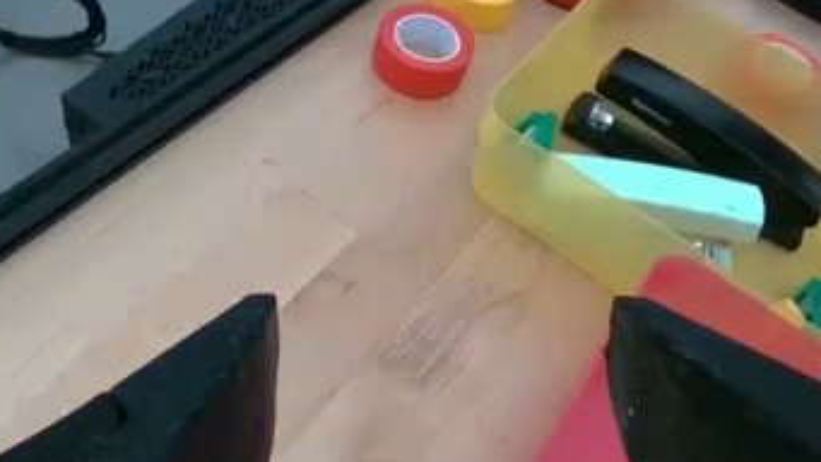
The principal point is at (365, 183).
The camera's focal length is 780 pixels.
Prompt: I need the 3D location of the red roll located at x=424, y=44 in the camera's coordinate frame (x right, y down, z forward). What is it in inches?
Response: (1.5, -3.5, 19.5)

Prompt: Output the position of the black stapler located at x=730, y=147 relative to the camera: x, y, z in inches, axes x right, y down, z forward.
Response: (8.1, -0.8, 17.2)

